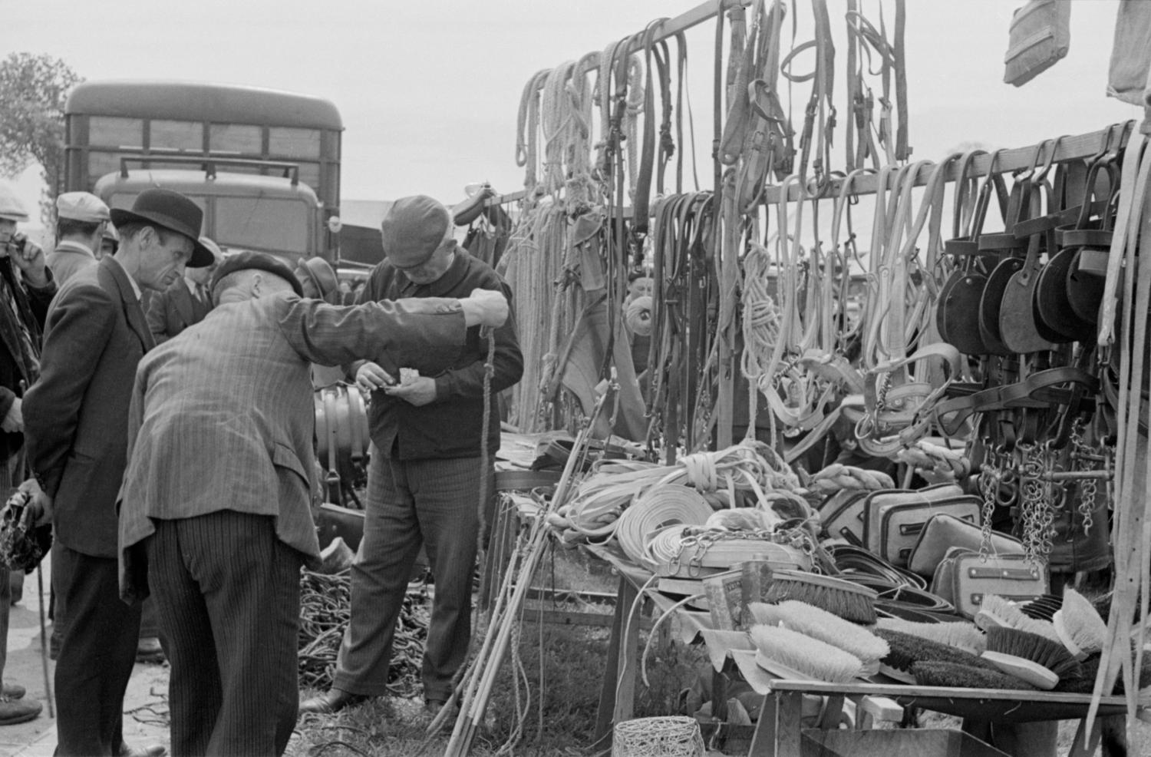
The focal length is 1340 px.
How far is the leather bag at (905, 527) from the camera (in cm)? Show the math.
Opposite edges: (862, 533), (980, 522)
Physical size across the line of sight ≈ 37.6 cm
Size in the image = √((980 - 862)² + (533 - 522)²) = 119 px
Distance = focal length × physical size / size in the image = 1340 × 37.6 / 119 = 423.4 cm
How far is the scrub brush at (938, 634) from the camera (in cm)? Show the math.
Opposite edges: (877, 618), (985, 646)
Physical size across the line of sight ≈ 26.2 cm
Size in the image = √((985 - 877)² + (646 - 618)²) = 112 px
Distance = focal length × physical size / size in the image = 1340 × 26.2 / 112 = 313.5 cm
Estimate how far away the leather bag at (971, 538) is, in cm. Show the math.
Opposite edges: (907, 568), (1019, 541)
Physical size across the line of sight ≈ 34.8 cm
Size in the image = √((1019 - 907)² + (568 - 541)²) = 115 px
Distance = focal length × physical size / size in the image = 1340 × 34.8 / 115 = 405.5 cm
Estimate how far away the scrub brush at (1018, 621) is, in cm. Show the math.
Opposite edges: (974, 619), (1056, 632)
Physical size across the line of sight ≈ 19.4 cm
Size in the image = √((1056 - 974)² + (632 - 619)²) = 83 px
Distance = focal length × physical size / size in the image = 1340 × 19.4 / 83 = 313.2 cm
